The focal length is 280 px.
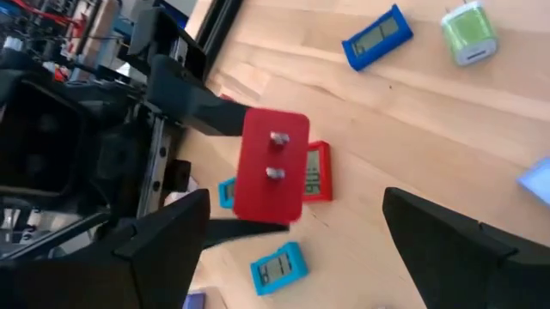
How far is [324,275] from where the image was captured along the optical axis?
267 millimetres

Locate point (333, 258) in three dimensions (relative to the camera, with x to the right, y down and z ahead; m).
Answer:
(0.057, 0.101, 0.266)

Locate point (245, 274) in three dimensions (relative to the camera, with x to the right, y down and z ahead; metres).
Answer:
(-0.034, 0.147, 0.337)

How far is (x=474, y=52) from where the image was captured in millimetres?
212

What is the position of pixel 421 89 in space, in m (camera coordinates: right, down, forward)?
(0.131, -0.056, 0.247)

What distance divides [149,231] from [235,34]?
47.2cm

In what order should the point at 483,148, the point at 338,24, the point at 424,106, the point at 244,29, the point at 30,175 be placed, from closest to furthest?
1. the point at 30,175
2. the point at 483,148
3. the point at 424,106
4. the point at 338,24
5. the point at 244,29

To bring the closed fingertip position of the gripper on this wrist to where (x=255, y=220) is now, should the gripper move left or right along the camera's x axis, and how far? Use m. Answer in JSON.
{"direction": "left", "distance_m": 0.019}

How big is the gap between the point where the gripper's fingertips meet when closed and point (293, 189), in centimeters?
1.9

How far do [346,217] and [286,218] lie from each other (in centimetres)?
15.8

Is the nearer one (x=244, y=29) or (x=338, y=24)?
(x=338, y=24)

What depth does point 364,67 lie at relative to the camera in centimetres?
29.1

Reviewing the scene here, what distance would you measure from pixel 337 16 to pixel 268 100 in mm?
134

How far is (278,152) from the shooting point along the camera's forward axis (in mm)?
130

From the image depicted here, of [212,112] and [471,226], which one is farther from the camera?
[212,112]

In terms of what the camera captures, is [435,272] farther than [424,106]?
No

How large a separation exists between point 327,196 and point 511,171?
0.467 feet

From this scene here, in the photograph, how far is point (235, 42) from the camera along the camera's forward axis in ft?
1.560

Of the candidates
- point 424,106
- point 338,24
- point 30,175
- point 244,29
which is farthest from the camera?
point 244,29

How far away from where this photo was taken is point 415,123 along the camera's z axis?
243 millimetres

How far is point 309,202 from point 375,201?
0.068 m

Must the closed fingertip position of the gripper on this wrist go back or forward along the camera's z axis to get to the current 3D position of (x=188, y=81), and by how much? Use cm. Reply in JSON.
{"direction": "forward", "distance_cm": 4.6}

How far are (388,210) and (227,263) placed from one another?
30.3 centimetres

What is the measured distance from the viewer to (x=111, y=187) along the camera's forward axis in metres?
0.145

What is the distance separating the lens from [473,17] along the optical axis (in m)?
0.206

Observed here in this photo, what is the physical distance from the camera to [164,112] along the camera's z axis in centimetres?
15.9

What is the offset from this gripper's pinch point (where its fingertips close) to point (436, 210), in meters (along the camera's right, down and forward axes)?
(0.038, -0.001, -0.026)
